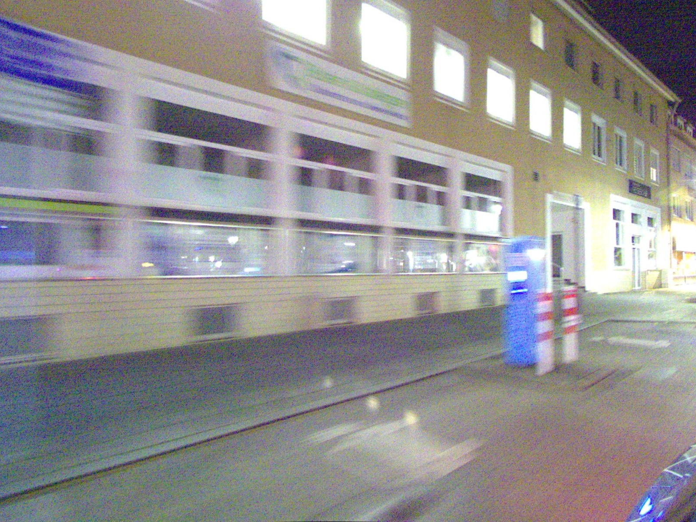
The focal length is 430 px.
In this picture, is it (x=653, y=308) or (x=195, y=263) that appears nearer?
(x=195, y=263)

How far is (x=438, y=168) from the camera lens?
13.2 meters

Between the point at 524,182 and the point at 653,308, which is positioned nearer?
the point at 653,308

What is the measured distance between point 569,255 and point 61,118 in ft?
63.9

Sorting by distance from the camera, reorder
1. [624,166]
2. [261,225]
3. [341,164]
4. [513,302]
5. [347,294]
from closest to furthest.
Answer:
1. [513,302]
2. [261,225]
3. [347,294]
4. [341,164]
5. [624,166]

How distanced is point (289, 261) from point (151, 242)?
2.67 m

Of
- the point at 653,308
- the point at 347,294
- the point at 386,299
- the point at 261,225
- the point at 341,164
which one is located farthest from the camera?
the point at 653,308

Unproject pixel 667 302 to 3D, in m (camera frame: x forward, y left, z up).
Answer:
(15.04, -10.78, -1.34)

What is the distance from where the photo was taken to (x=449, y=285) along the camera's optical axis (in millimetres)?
12152

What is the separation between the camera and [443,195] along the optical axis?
1276 centimetres

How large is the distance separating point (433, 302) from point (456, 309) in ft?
2.77

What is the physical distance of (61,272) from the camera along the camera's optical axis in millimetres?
6146

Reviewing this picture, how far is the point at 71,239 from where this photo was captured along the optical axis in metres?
6.11

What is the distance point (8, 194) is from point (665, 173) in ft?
99.3

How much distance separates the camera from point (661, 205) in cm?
2484

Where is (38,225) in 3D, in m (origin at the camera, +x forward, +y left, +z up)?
(6.03, 4.44, 0.48)

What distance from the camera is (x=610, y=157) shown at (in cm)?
2007

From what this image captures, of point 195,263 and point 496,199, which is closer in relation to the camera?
point 195,263

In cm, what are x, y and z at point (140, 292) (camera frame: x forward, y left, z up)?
(686, 336, -49)

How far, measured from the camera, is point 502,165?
14.1 metres

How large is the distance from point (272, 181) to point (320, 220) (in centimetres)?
128

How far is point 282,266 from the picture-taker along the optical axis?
339 inches

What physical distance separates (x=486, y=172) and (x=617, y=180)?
35.3 feet
